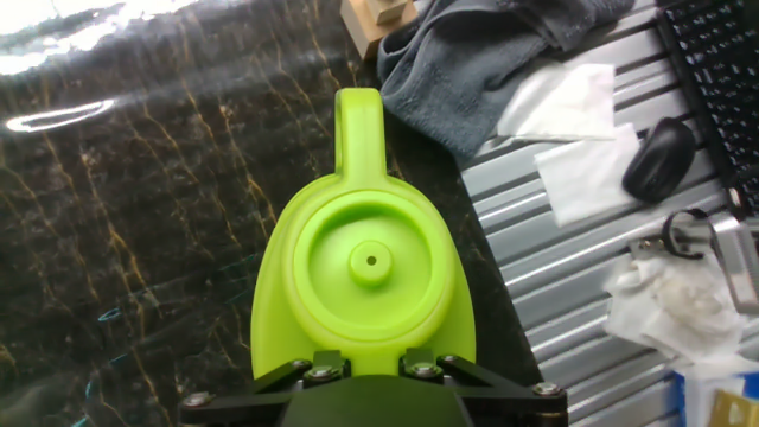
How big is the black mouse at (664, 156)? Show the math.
Real size ~ 10.0 cm
Endpoints: (639, 198), (684, 124)
Size in pixels = sqrt((684 - 639)**2 + (198 - 124)**2) = 87 px
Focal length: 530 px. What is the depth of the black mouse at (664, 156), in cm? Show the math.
Depth = focal length * real size / size in pixels = 530 * 10.0 / 87 = 60.9 cm
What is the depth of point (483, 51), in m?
0.57
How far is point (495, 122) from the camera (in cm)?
59.3
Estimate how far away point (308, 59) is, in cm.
58.8
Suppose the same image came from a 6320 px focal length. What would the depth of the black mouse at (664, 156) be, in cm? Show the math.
Depth = focal length * real size / size in pixels = 6320 * 10.0 / 87 = 726.4 cm
